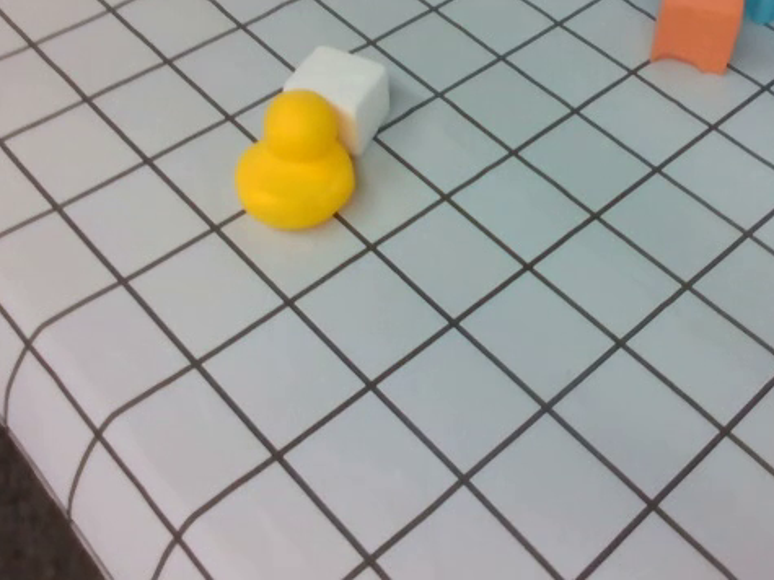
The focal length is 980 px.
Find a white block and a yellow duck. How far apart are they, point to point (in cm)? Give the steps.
White block: pixel (352, 82), depth: about 41.5 cm
Yellow duck: pixel (294, 180), depth: about 38.5 cm
Offset across the image: about 4.6 cm
Depth offset = 41.5 - 38.5 = 3.0 cm
Straight-line distance = sqrt(offset across the image^2 + depth offset^2) = sqrt(4.6^2 + 3.0^2) = 5.5 cm
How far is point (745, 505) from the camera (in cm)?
32.2
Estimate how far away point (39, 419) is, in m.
0.35
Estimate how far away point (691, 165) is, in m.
0.42
